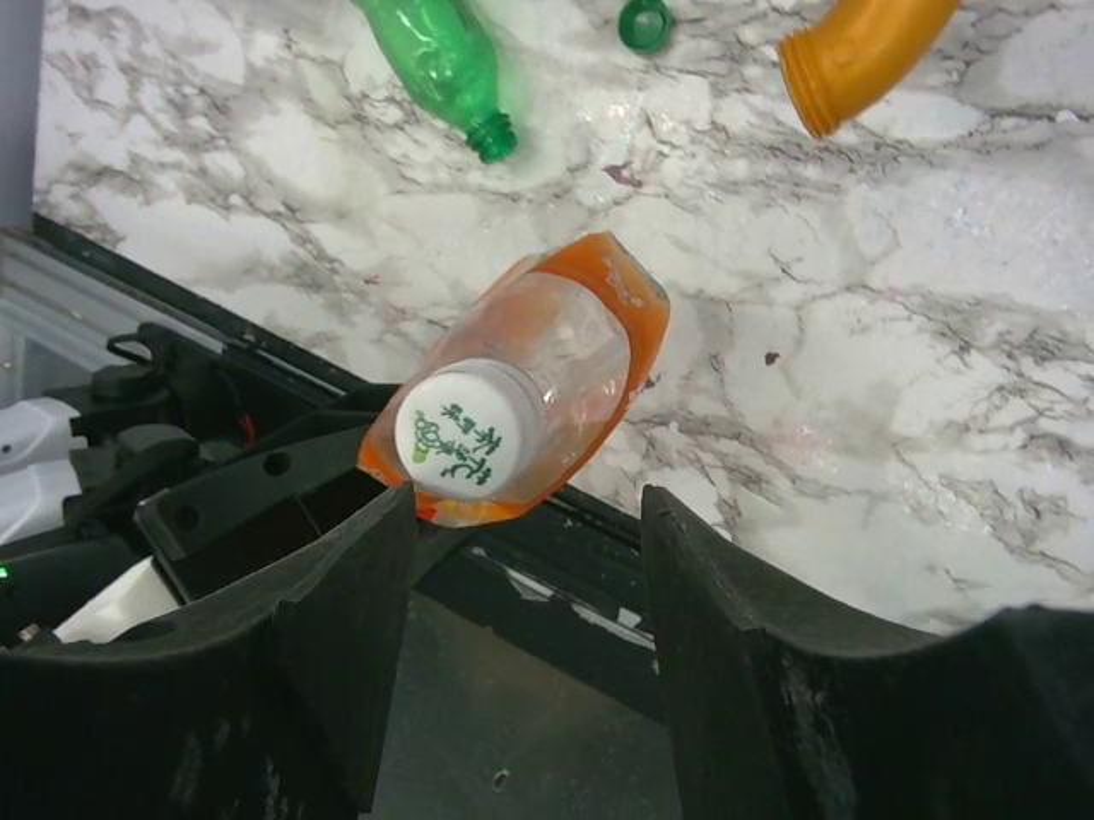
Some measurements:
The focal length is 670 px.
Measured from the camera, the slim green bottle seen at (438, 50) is 388 millimeters away.
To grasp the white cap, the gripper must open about 33 millimeters.
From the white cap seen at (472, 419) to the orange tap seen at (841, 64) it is 95 millimeters.
